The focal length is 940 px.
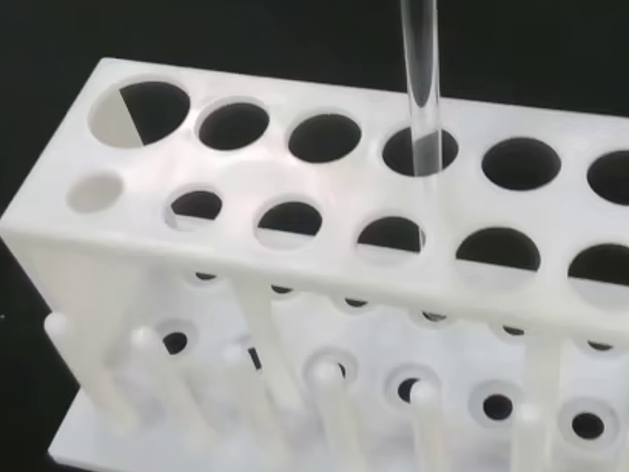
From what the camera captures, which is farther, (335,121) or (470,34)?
(470,34)

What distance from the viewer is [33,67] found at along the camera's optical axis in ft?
1.475

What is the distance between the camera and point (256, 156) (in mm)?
271

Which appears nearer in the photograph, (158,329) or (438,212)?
(438,212)

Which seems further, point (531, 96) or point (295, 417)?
point (531, 96)

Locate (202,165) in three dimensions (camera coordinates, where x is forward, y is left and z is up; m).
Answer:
(0.272, 0.032, 0.020)

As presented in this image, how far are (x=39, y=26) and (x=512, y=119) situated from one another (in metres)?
0.286

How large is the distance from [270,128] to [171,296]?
0.096m

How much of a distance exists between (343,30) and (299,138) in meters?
0.170

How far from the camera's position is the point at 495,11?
0.427 metres

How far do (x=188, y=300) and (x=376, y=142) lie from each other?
11.3cm

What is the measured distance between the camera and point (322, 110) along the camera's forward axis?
28.0 cm

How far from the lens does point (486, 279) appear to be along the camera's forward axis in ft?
0.766

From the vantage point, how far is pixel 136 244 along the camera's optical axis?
257 millimetres

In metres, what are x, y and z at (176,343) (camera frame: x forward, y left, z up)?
(0.341, 0.049, -0.038)

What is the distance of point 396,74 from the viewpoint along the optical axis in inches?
16.18

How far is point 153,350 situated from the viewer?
10.28 inches

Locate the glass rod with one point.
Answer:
(415, 8)
